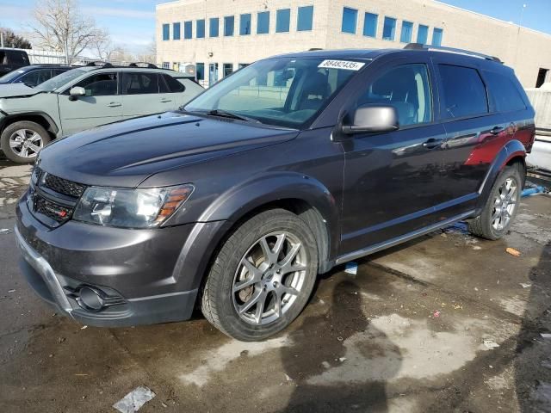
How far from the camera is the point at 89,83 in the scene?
27.8 feet

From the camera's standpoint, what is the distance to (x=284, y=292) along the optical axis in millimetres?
3076

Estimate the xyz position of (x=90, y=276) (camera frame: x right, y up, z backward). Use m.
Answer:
(-0.95, -0.36, -2.36)

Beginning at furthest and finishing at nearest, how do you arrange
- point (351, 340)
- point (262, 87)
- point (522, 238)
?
point (522, 238) > point (262, 87) > point (351, 340)

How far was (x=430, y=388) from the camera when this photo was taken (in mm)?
2604

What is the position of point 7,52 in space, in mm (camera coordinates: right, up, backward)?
(-9683, 5549, -16578)

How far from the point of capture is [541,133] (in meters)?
9.61

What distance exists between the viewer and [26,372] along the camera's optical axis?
2.61 meters

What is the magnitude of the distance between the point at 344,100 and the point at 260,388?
6.35 feet

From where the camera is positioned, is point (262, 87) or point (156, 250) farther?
point (262, 87)

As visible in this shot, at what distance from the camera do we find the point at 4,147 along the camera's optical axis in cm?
772

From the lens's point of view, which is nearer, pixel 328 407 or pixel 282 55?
pixel 328 407

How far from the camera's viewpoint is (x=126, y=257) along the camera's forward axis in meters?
2.33

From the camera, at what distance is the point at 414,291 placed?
12.6 ft

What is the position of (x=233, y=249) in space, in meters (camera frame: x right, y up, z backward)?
(-0.24, -0.25, -2.62)

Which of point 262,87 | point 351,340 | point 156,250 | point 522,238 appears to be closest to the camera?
point 156,250

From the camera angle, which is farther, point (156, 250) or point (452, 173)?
point (452, 173)

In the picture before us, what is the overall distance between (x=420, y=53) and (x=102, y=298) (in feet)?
10.1

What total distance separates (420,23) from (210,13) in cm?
1968

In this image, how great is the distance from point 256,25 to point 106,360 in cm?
4067

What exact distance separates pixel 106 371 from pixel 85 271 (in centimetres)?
69

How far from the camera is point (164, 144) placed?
2.73 m

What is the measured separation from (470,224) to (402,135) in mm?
2102
